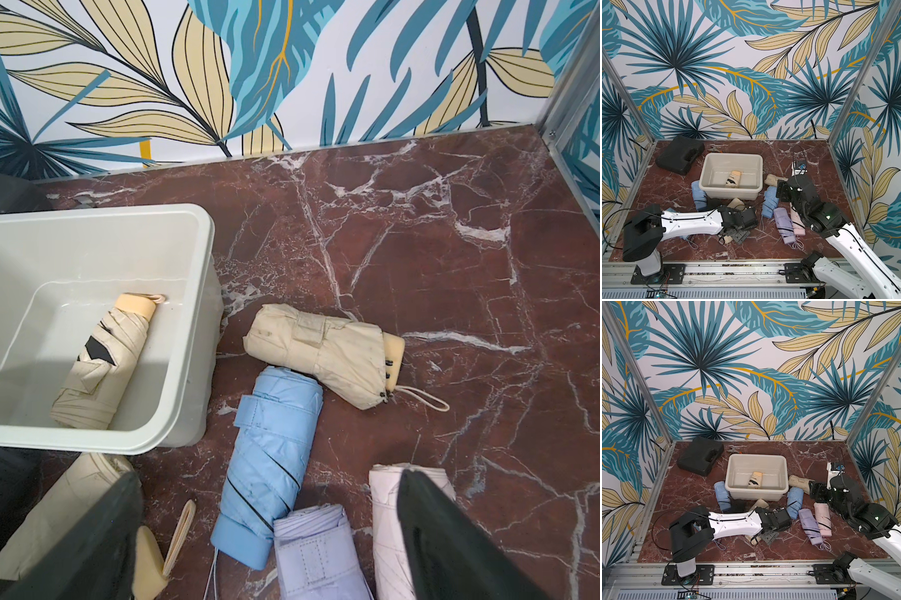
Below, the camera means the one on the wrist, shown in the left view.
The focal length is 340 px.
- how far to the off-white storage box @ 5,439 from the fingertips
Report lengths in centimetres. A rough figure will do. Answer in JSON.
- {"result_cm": 25}
